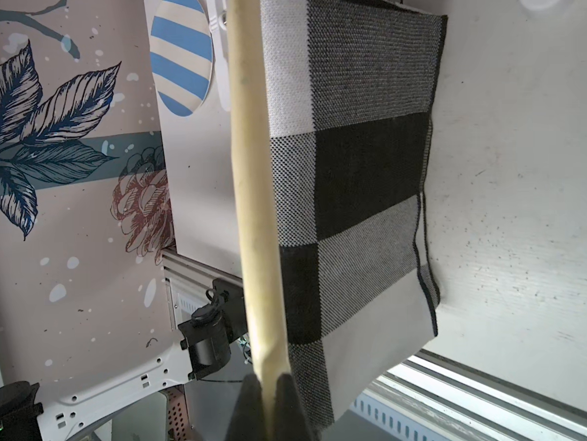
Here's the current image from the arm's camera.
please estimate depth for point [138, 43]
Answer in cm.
69.4 cm

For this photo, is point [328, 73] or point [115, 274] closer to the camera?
Point [328, 73]

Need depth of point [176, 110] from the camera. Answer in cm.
62.6 cm

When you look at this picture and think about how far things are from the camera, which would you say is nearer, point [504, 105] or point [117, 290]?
Point [504, 105]

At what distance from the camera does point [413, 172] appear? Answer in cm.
33.0 cm

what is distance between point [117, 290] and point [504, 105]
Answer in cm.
77.6 cm

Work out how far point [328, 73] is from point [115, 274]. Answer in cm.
70.6 cm

